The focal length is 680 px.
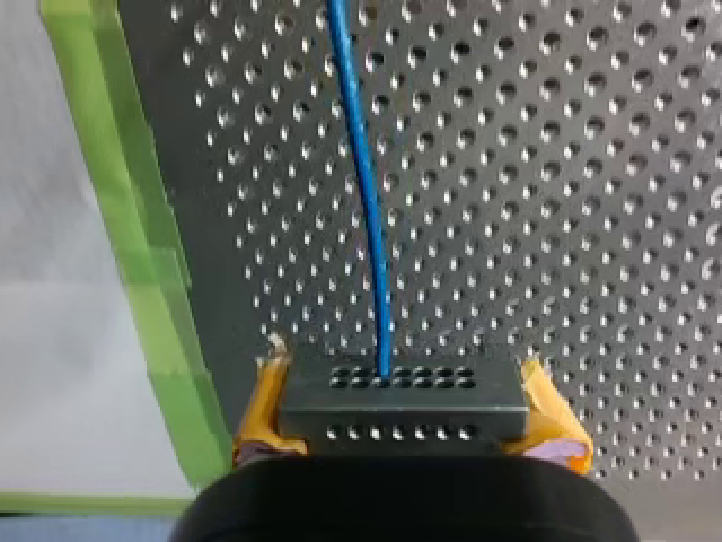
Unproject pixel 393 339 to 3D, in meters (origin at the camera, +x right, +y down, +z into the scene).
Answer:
(0.020, 0.041, 0.407)

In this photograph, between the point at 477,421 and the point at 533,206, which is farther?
the point at 533,206

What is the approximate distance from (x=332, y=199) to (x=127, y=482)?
0.31 meters

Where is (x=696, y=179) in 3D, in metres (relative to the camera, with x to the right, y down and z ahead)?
(0.164, -0.045, 0.328)

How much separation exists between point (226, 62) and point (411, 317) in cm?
17.0

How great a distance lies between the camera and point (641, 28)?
295 mm

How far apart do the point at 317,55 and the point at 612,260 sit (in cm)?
18.4

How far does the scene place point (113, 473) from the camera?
1.719 feet

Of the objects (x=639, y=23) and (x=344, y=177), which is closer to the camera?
(x=639, y=23)

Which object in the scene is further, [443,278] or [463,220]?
[443,278]

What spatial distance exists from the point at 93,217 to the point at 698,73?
32.5cm

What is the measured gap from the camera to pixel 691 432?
403 mm

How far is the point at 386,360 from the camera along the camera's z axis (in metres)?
0.12

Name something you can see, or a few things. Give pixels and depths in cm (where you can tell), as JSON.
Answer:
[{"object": "cable", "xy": [364, 193]}, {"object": "dark connector", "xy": [404, 418], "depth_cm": 11.1}]

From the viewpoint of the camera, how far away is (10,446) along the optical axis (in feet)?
1.74

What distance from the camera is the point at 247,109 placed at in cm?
34.6

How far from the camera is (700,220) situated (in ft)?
1.10

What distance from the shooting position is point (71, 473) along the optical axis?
1.748 ft
